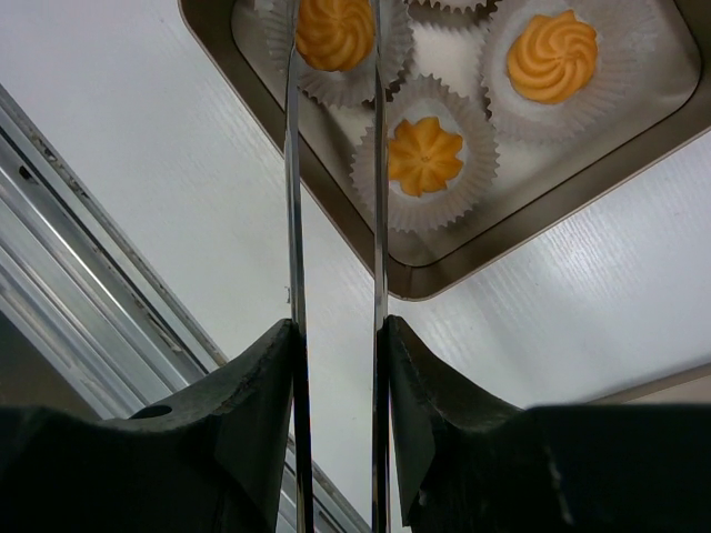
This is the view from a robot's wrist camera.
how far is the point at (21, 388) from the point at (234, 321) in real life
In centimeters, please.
Around 21.3 cm, point to point.
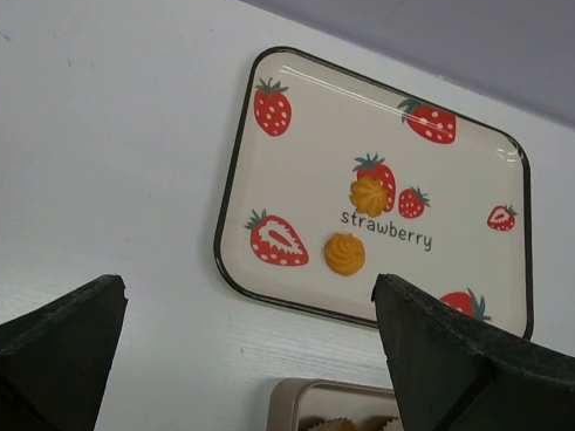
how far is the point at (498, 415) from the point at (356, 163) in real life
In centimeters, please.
Around 42.1 cm, point to point.
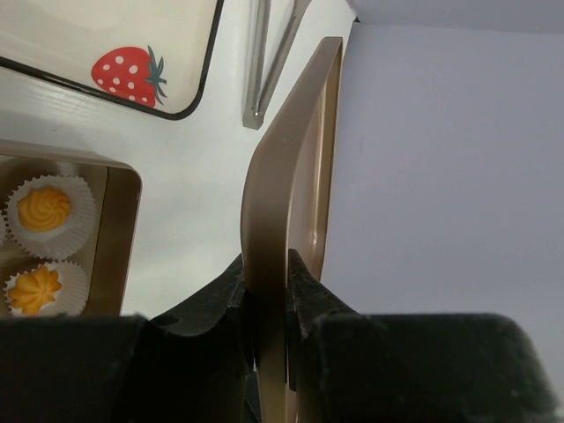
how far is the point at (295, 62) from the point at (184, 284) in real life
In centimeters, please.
Around 40.8 cm, point to point.
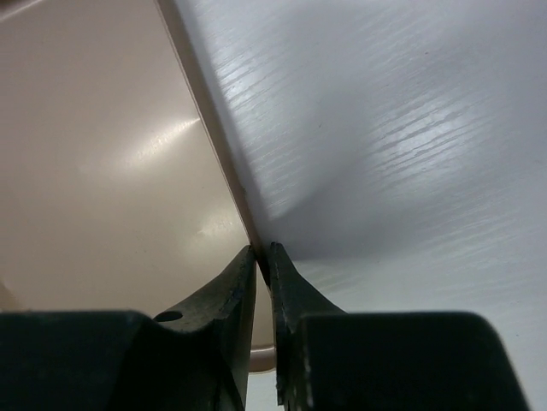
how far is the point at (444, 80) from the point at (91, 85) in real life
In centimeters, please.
Around 12.7 cm, point to point.
